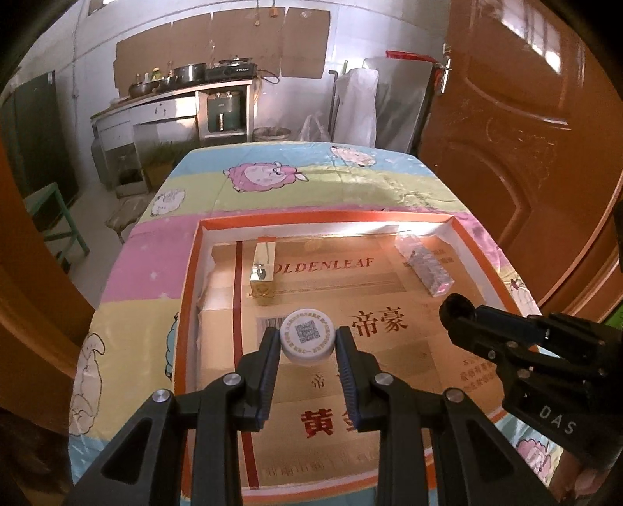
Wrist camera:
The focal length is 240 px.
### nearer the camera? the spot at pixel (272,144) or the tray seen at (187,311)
the tray seen at (187,311)

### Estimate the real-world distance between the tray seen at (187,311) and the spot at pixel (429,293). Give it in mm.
213 mm

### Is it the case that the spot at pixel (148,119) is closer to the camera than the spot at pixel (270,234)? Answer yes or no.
no

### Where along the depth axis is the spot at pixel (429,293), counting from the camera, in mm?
211 mm

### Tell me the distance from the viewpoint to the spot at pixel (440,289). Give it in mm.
201 mm

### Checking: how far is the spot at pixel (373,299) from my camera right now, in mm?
201 mm

